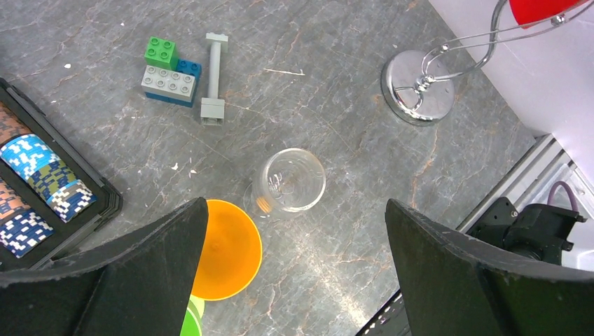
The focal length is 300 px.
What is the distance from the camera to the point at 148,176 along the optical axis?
0.413m

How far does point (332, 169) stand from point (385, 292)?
208mm

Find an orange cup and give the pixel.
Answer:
(225, 248)

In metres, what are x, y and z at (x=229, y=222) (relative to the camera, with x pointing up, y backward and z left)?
(-0.051, -0.292, 0.070)

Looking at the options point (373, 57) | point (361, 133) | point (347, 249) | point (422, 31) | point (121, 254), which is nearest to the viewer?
point (121, 254)

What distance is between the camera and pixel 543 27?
54.2 cm

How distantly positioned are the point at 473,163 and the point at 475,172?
0.018m

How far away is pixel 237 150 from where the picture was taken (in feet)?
1.489

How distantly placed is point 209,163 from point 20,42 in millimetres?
299

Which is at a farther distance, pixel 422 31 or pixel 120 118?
pixel 422 31

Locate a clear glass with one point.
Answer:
(288, 180)

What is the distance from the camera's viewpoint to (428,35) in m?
0.607

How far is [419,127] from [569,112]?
31.5 centimetres

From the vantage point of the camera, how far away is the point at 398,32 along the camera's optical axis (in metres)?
0.588

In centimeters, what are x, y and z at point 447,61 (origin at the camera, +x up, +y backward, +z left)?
(21.5, -60.5, -29.4)

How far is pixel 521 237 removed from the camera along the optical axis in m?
0.413

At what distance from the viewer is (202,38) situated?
0.478 m

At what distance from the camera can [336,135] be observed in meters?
0.502
